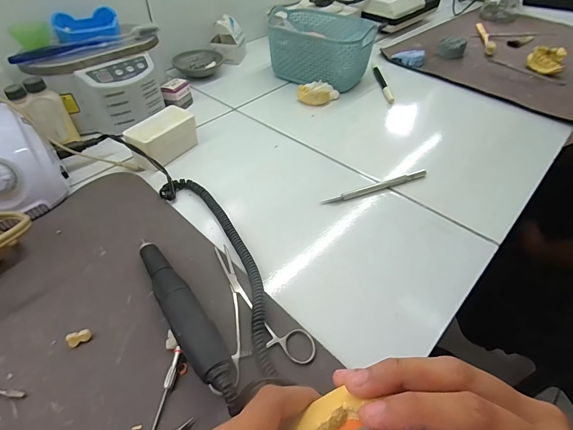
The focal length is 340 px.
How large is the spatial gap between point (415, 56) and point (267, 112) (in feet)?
1.022

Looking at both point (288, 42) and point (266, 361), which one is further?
point (288, 42)

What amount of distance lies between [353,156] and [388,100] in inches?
4.88

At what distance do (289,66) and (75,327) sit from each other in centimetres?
48.8

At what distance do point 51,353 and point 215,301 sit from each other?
12.9cm

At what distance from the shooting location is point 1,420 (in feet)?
0.726

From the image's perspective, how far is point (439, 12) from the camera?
0.847m

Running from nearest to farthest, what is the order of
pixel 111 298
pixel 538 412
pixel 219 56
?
pixel 538 412 < pixel 111 298 < pixel 219 56

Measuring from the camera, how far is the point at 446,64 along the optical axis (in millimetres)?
641

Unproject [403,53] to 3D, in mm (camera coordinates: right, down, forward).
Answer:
(216, -299, 653)

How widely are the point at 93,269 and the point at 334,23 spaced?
0.550m

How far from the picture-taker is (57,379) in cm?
24.2

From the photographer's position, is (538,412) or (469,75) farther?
(469,75)

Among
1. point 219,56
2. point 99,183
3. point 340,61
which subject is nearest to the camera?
point 99,183

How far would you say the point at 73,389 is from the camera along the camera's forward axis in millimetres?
238

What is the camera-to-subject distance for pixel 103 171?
41.3 cm

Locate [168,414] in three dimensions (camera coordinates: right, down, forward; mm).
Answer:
(-81, 138, 228)

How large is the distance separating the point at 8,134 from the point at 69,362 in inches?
9.71

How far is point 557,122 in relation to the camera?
50.9 centimetres

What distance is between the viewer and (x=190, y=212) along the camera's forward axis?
365mm

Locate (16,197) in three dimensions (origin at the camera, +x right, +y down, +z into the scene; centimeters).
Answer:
(-26.6, -1.6, 33.1)

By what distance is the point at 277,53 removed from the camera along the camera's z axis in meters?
0.581

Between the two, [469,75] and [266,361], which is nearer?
[266,361]
